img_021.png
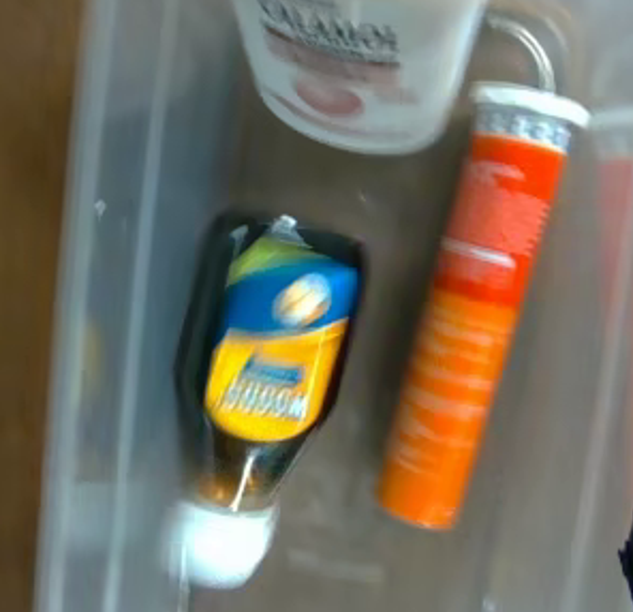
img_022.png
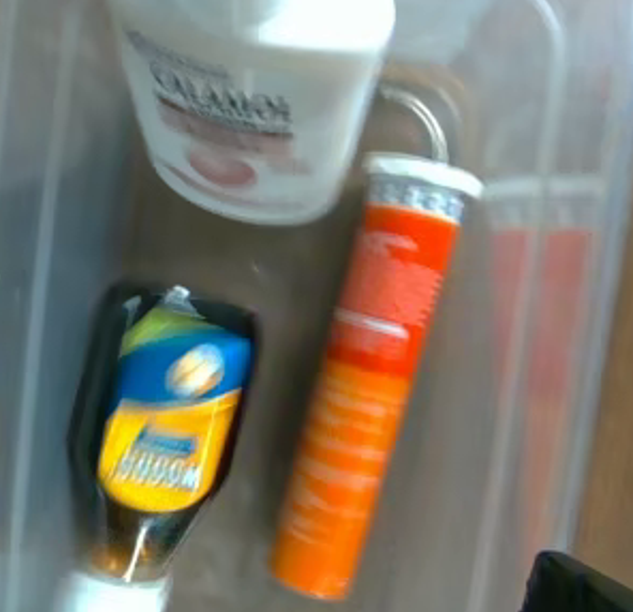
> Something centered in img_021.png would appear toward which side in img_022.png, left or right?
left
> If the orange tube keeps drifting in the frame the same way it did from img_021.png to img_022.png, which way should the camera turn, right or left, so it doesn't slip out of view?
left
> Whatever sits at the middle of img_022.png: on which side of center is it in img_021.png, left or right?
right
